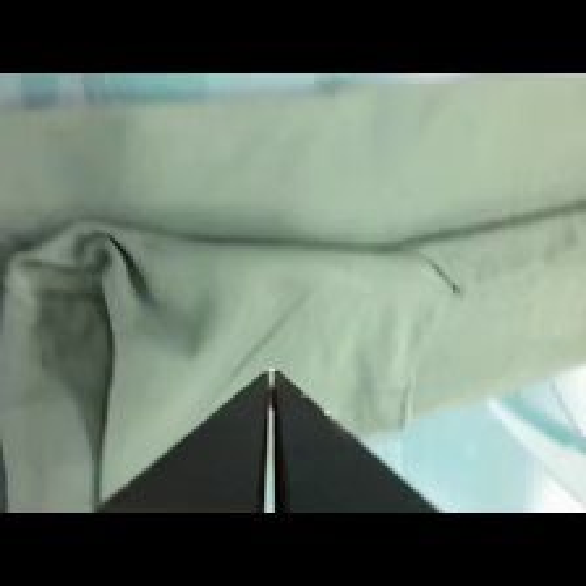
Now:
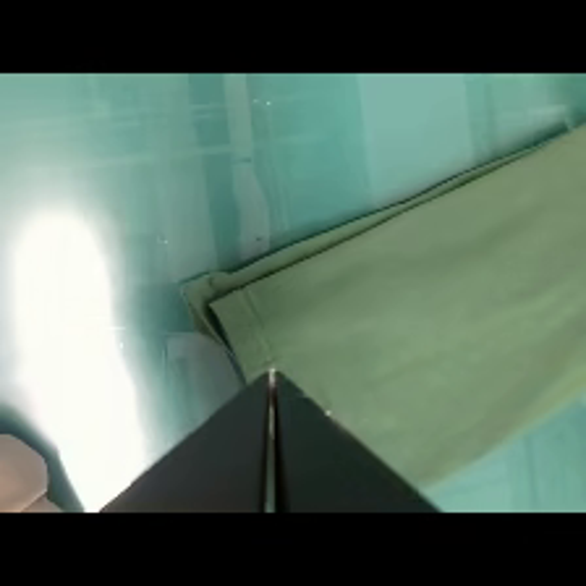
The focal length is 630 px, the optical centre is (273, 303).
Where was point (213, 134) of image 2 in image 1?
out of view
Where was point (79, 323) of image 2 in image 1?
out of view
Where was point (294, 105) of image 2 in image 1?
out of view
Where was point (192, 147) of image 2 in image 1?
out of view
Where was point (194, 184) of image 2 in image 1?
out of view
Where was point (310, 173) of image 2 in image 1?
out of view
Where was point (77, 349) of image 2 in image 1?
out of view
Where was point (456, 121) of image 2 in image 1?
out of view
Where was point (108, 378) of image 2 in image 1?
out of view
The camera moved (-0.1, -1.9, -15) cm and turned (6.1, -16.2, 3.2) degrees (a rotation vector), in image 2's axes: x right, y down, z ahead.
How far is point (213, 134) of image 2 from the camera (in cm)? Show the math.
In image 1: out of view, so can't triangulate
Depth by eye ≈ 38.5 cm
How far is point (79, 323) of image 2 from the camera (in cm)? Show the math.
In image 1: out of view, so can't triangulate
Depth by eye ≈ 38.1 cm
